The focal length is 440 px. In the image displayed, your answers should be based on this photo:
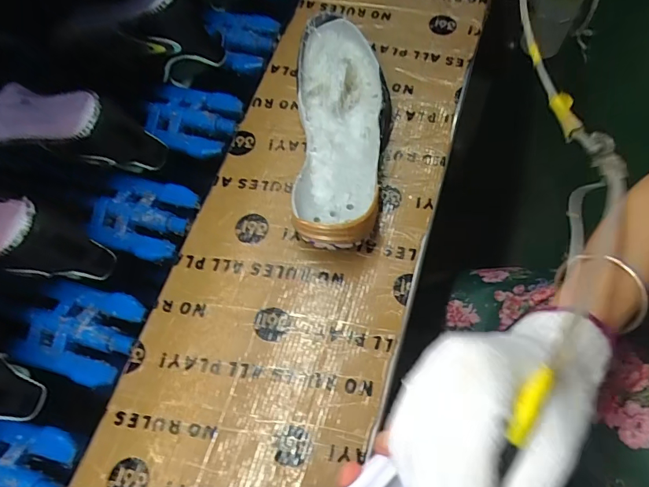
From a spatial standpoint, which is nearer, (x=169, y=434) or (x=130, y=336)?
(x=169, y=434)

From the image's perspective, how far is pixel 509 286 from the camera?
1.706ft

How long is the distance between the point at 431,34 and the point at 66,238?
46.3 cm

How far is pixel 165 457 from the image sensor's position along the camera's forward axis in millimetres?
373

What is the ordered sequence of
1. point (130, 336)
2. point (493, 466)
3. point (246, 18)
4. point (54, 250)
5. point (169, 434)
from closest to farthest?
point (493, 466) < point (169, 434) < point (54, 250) < point (130, 336) < point (246, 18)

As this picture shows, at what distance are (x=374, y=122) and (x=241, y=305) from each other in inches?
9.19

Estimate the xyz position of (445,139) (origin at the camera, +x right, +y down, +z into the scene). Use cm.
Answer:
(13.2, -11.2, 47.9)

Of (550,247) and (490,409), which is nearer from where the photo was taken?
(490,409)

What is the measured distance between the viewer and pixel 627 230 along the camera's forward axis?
0.315 m

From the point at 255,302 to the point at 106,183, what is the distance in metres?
0.260

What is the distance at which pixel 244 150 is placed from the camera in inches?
19.75

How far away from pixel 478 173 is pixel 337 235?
37.81 inches

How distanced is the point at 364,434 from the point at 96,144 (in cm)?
38.7

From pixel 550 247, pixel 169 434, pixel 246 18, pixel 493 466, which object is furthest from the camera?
pixel 550 247

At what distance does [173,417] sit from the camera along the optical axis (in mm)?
386

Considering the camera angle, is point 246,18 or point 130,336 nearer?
point 130,336

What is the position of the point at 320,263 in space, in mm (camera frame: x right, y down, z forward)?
(-3, 20, 435)

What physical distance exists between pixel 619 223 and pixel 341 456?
28.6 centimetres

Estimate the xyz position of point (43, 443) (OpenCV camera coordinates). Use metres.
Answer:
(-0.264, 0.189, 0.429)

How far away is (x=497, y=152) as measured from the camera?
1165 millimetres

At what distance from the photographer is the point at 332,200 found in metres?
0.434

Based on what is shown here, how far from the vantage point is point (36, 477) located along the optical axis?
16.12 inches

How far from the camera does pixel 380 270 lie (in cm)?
42.5
